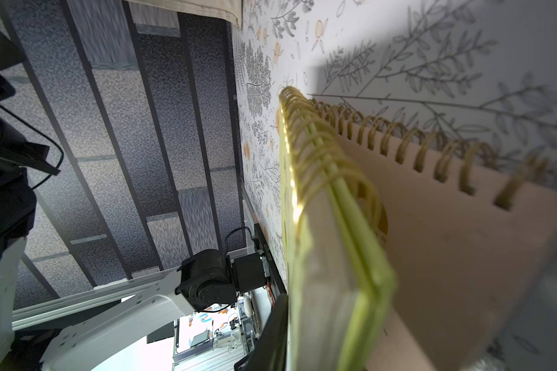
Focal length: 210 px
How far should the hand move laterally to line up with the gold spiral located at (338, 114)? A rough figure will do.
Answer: 2 centimetres to the right.
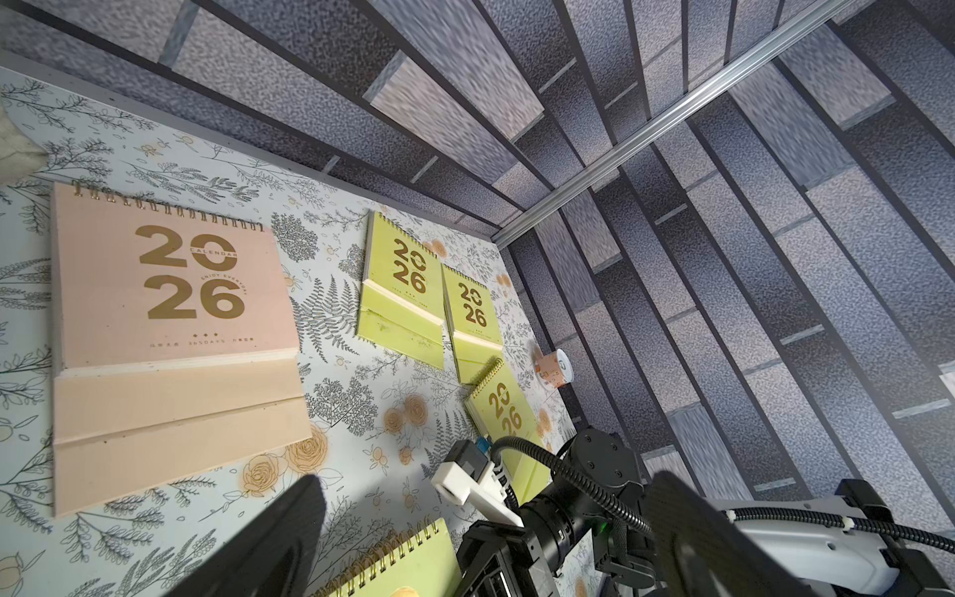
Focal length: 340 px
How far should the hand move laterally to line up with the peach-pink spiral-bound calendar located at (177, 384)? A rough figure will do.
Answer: 23 centimetres to the left.
